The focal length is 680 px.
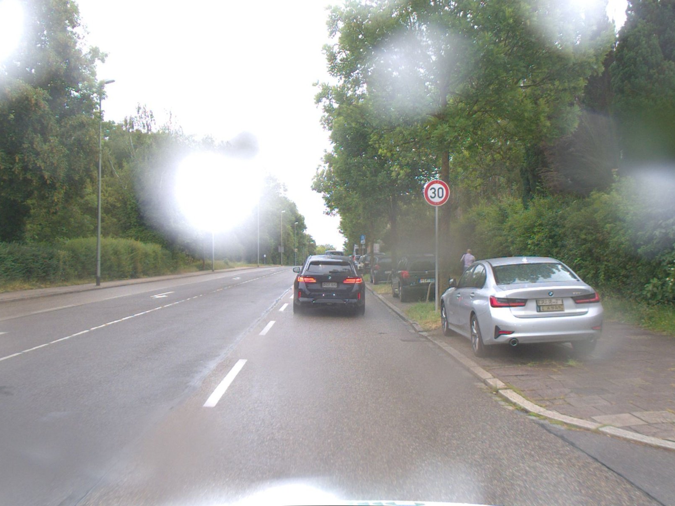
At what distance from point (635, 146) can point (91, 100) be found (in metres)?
25.7

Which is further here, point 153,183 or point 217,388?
point 153,183

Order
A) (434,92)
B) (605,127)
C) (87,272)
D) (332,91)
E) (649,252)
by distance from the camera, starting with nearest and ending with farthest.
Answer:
(649,252) → (332,91) → (434,92) → (605,127) → (87,272)

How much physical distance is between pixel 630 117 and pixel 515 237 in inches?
290

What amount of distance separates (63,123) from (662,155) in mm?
28101

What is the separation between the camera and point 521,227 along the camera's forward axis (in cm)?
2318

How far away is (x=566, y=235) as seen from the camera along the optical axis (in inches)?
810

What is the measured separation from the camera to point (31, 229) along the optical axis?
36.4m

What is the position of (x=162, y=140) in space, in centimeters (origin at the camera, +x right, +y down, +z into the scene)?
(-1434, -883, 5577)

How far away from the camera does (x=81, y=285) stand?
3469 cm

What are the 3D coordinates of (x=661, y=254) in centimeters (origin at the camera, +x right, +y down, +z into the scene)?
(651, 4, 1368)

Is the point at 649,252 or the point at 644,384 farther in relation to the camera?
the point at 649,252

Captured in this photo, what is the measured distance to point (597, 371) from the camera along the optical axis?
891cm

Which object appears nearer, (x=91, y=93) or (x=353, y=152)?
(x=353, y=152)

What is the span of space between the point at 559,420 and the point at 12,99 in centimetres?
2623

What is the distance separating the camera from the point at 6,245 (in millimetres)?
30141

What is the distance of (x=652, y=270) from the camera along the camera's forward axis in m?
14.7

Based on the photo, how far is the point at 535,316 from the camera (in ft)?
31.7

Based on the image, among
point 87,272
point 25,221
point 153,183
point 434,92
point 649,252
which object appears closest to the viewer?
point 649,252

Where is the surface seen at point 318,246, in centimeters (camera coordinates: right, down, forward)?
(-47, -16, 1689)

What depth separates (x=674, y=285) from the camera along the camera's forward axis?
13.2 meters

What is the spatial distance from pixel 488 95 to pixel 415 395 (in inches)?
355

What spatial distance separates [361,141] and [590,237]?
14.0 metres
